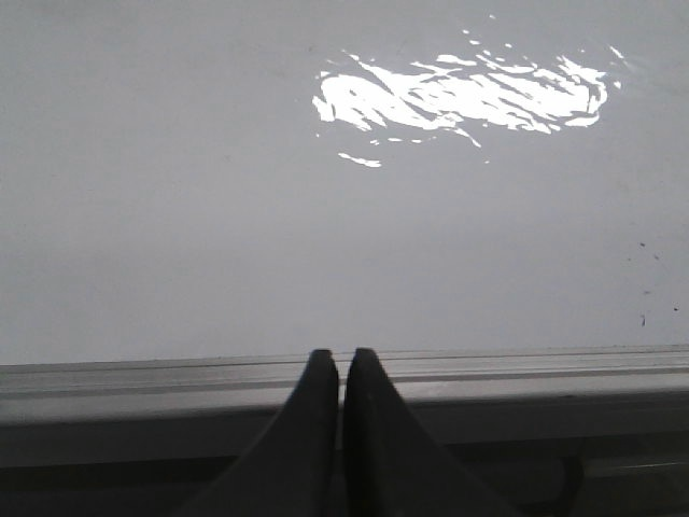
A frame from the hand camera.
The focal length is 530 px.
Give me the range from the camera to the whiteboard at <216, 214>. (Unit: millimeters) Use a full sentence.

The camera is separated from the whiteboard at <216, 214> by 199 mm.

Find the difference in distance from the camera, point <524, 97> versus point <225, 313>. (Unit: millimeters) Tell me briefly.

Relative to point <225, 313>, point <524, 97> is further back by 33 mm.

How far does the camera sit from point <220, 430> (millimeters)? Use a full sentence.

From the viewpoint of this photo, point <220, 430> is 182 mm away.

For this image, is point <468, 406> less than 100 mm away from the camera?

No

Now find how far the whiteboard at <216, 214> is from point <468, 406>. (Unit: millimeters) Use a full sentence.

Measured in 3D, the distance from point <468, 406> to the whiteboard at <216, 214> is 116 mm.

depth from camera for point <362, 141>
(Unit: millimeters) Tell me briefly.

The picture puts point <362, 141> at a depth of 213 mm.

